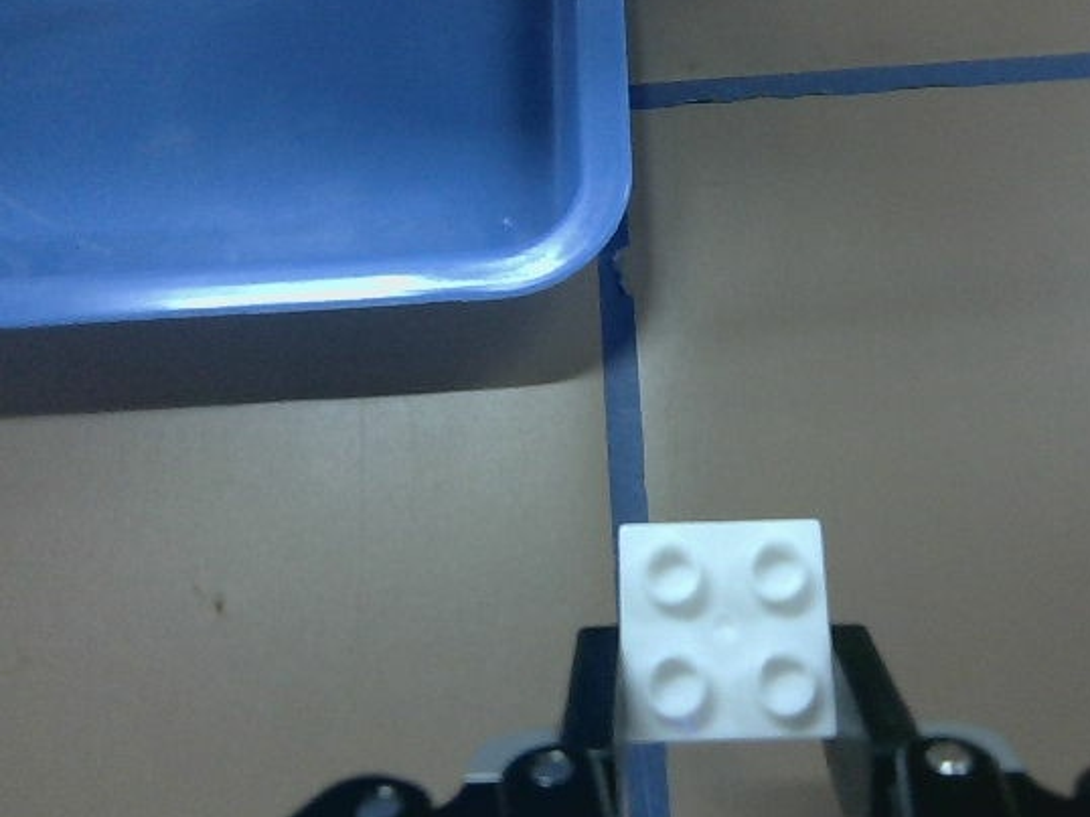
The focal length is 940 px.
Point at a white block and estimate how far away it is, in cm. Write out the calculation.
Location: (726, 649)
Endpoints: (723, 523), (729, 738)
Apparent size = √((729 - 723)² + (738 - 523)²) = 215 px
Real size ≈ 3.1 cm
Depth = focal length · real size / apparent size = 940 · 3.1 / 215 = 13.6 cm
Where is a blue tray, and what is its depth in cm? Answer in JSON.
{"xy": [357, 104], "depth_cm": 30.6}
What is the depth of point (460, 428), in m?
0.264
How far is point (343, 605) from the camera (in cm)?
24.6
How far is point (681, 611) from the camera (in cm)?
14.3
